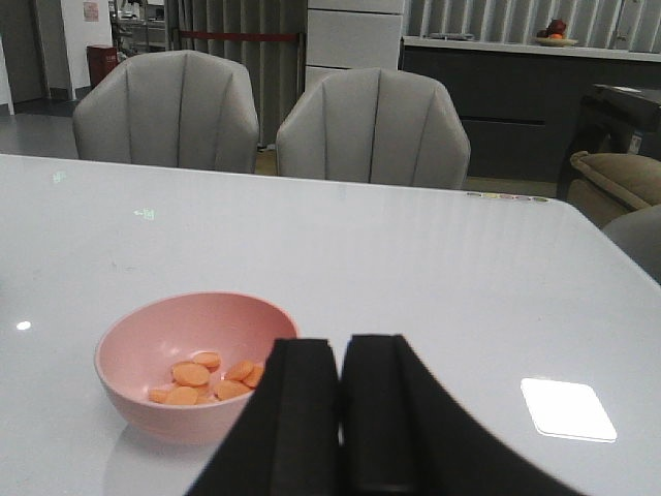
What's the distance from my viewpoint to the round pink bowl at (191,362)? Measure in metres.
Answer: 0.394
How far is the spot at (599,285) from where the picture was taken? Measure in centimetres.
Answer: 59.3
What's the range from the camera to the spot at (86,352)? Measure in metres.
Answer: 0.422
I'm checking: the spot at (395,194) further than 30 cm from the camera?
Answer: Yes.
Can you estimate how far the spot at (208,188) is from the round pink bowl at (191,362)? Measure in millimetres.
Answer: 483
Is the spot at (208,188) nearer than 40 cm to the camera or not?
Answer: No.
